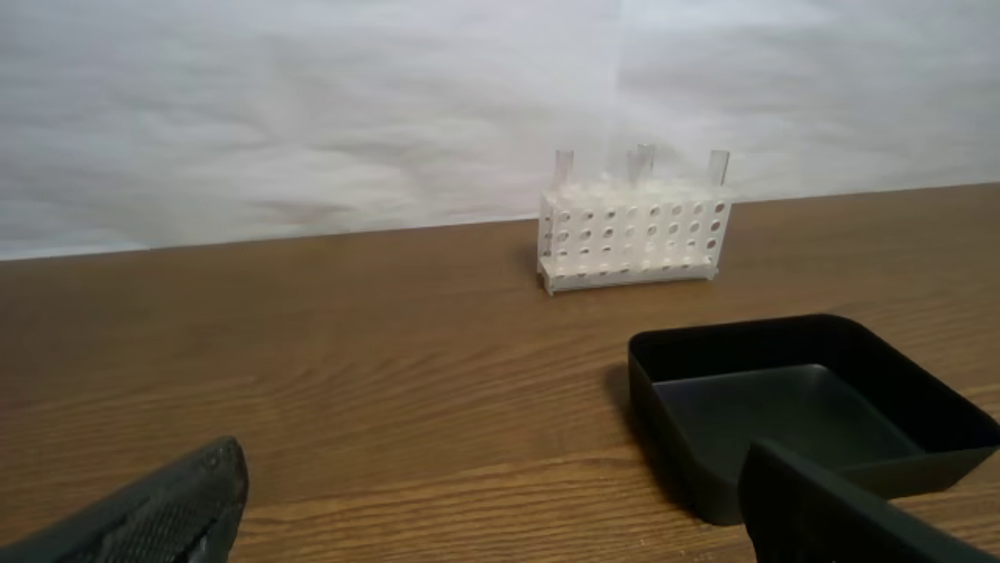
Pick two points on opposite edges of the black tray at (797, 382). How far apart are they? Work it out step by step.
True size: about 18.7 cm
Opposite edges: (650, 432), (964, 399)
Apparent size = sqrt((964 - 650)^2 + (432 - 399)^2) = 316 px
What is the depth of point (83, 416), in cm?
35.7
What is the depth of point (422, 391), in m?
0.38
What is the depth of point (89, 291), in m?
0.51
